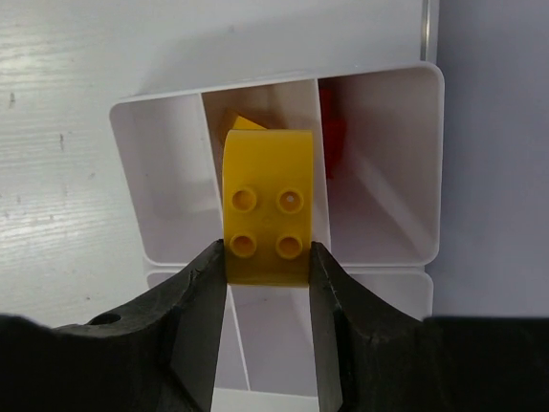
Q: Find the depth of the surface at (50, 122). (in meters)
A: 0.247
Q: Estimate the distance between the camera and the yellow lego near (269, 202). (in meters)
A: 0.134
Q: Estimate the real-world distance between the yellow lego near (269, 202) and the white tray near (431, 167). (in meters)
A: 0.086
